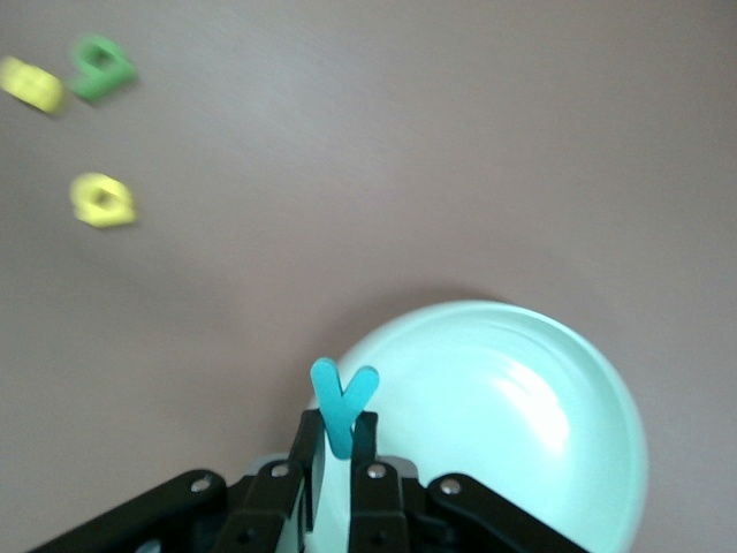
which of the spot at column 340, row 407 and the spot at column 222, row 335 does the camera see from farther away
the spot at column 222, row 335
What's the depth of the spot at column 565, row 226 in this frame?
27.8 centimetres
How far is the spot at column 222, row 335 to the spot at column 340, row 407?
13.3 centimetres
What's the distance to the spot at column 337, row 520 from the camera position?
25.7 centimetres
